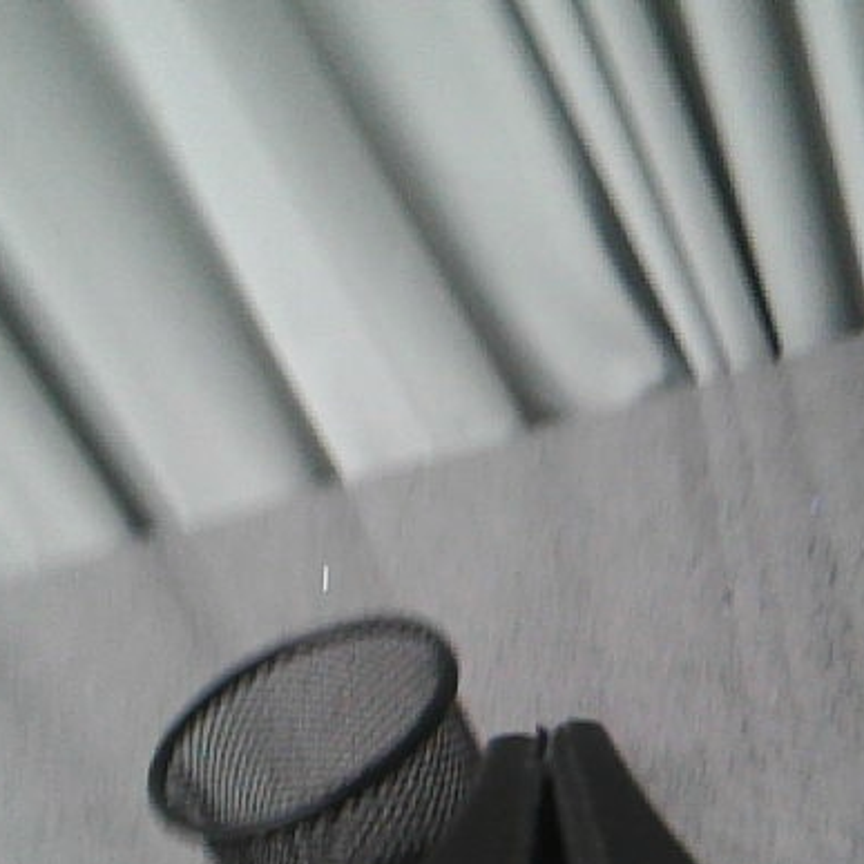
Where does the bucket at pixel (309, 749) sit laterally compared with the fingertips?
Options: right: 0.074 metres | left: 0.074 metres

left: 0.074 metres

Tell me the along-axis distance from the gripper's tips to the bucket at pixel (309, 749).
Options: 0.370 metres | 0.106 metres | 0.692 metres | 0.198 metres

0.198 metres

